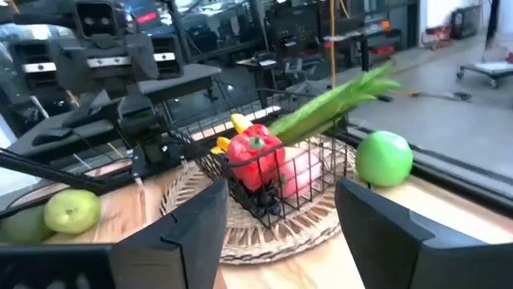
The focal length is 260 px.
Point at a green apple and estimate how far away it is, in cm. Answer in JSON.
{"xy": [383, 157], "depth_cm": 37.0}
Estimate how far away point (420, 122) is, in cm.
233.5
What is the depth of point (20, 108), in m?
2.962
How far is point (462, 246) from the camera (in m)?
0.048
